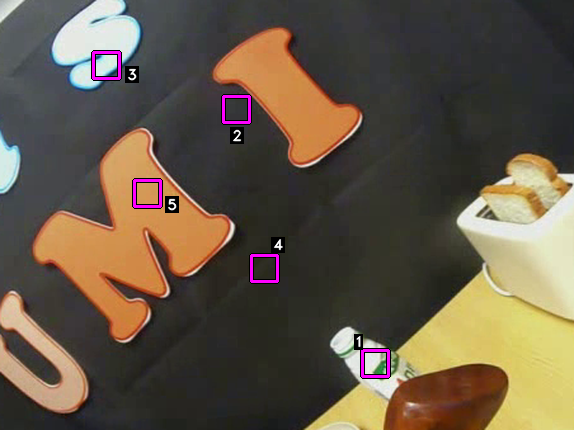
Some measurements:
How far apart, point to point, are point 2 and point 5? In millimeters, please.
230 mm
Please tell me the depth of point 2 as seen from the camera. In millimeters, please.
705 mm
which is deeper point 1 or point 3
point 3
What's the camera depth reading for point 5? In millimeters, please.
719 mm
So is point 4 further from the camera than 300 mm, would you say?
yes
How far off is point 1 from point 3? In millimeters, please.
782 mm
